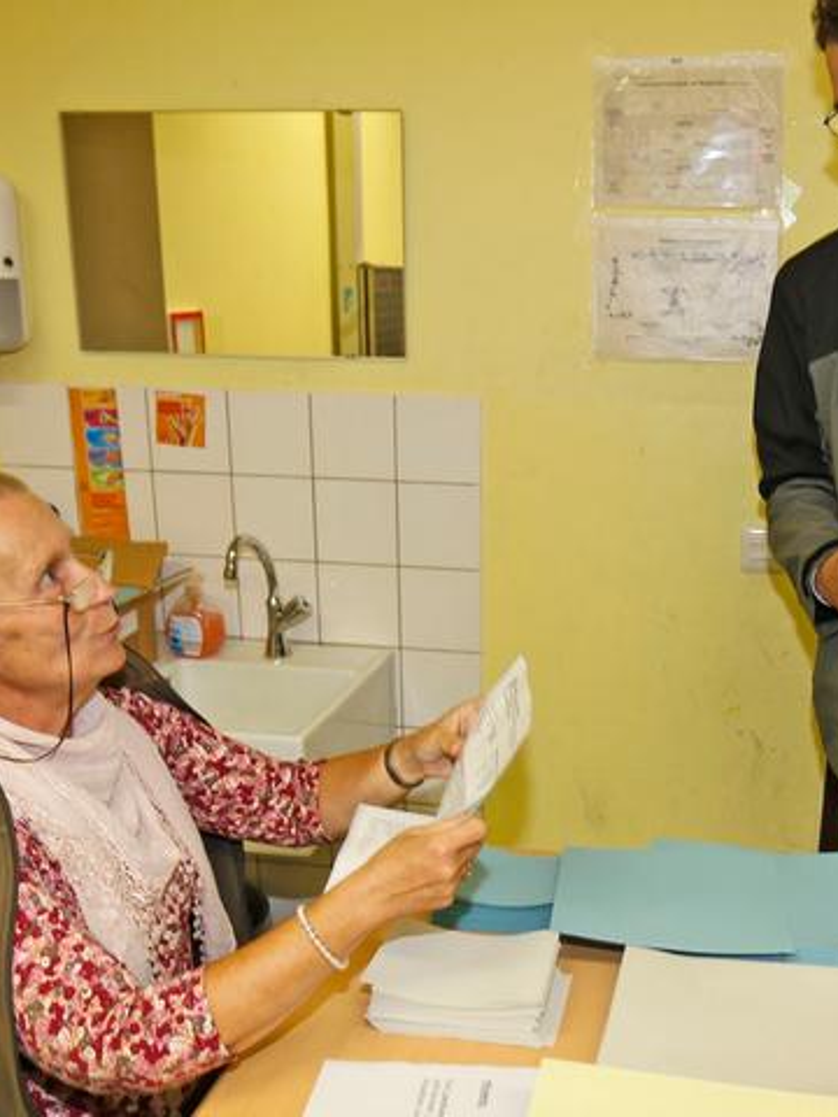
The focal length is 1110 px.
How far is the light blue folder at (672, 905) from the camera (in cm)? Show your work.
Opposite edges: (554, 891), (788, 913)
Actual size: about 27.4 cm
Size in pixels = sqrt((788 - 554)^2 + (913 - 891)^2) = 235 px
Distance from the camera = focal length * actual size / size in pixels = 1110 * 27.4 / 235 = 129.4 cm
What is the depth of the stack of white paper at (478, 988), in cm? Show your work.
Opposite edges: (362, 983), (568, 986)
Actual size: about 21.4 cm
Size in pixels = sqrt((568 - 362)^2 + (986 - 983)^2) = 206 px
Distance from the camera = focal length * actual size / size in pixels = 1110 * 21.4 / 206 = 115.3 cm
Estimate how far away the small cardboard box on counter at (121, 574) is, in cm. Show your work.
Opposite edges: (149, 540), (149, 659)
Actual size: about 26.7 cm
Size in pixels = 659 - 540 = 119 px
Distance from the camera = focal length * actual size / size in pixels = 1110 * 26.7 / 119 = 249.1 cm
